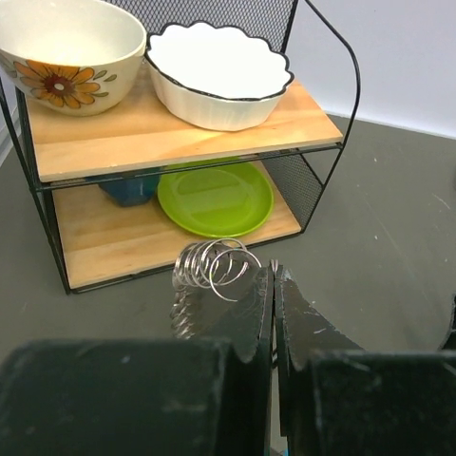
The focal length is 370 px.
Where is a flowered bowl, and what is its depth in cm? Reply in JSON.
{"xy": [72, 52], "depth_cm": 32.7}
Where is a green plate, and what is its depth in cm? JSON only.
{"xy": [220, 201], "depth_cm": 48.5}
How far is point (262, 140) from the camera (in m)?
0.358
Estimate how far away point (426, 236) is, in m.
0.579
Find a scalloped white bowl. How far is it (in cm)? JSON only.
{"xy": [220, 80], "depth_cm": 33.8}
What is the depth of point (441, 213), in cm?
62.3
